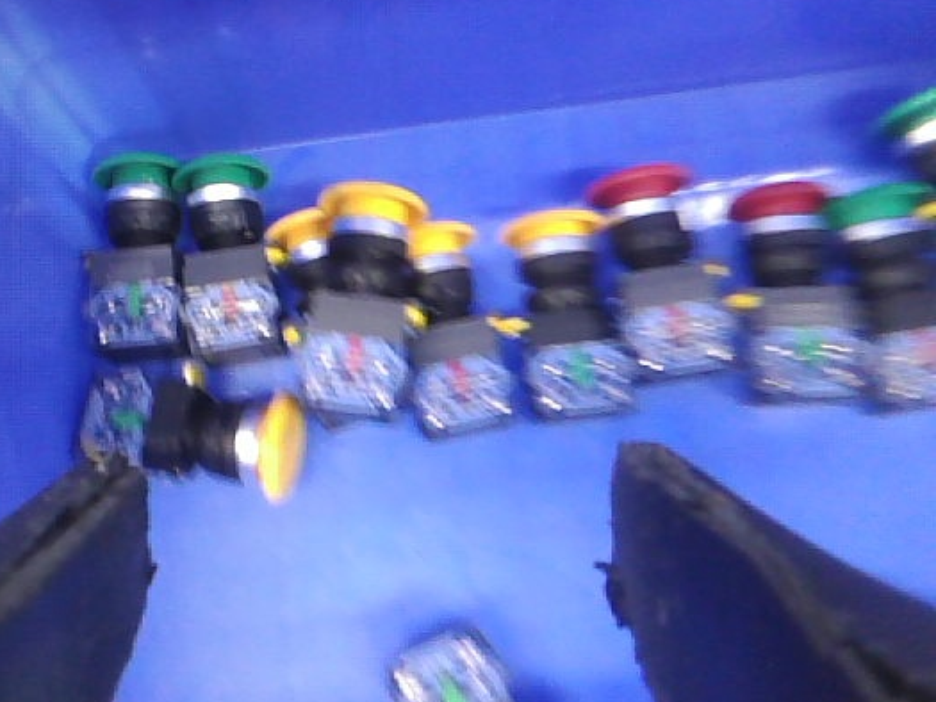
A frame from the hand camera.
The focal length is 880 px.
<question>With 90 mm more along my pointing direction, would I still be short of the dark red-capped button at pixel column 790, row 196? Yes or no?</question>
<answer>Yes</answer>
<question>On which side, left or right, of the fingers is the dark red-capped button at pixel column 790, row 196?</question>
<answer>right</answer>
